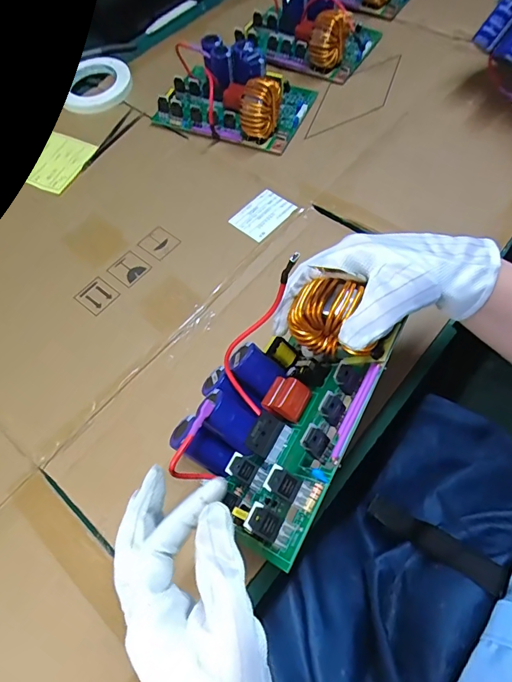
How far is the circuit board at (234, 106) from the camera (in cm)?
55.9
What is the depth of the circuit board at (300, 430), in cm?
30.1
